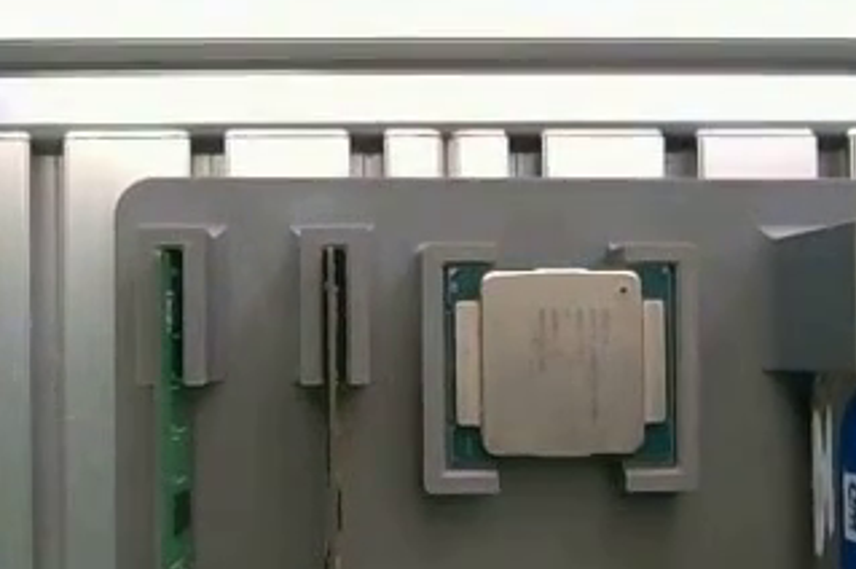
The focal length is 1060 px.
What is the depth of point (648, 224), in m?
0.26
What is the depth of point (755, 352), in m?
0.26
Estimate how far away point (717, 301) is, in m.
0.26
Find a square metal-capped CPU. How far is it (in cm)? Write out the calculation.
Pixel: (562, 328)
Edge pixels: (563, 269), (563, 454)
Size in the image = 454 - 269 = 185 px
Physical size ~ 4.3 cm
Depth = focal length * physical size / size in the image = 1060 * 4.3 / 185 = 24.6 cm
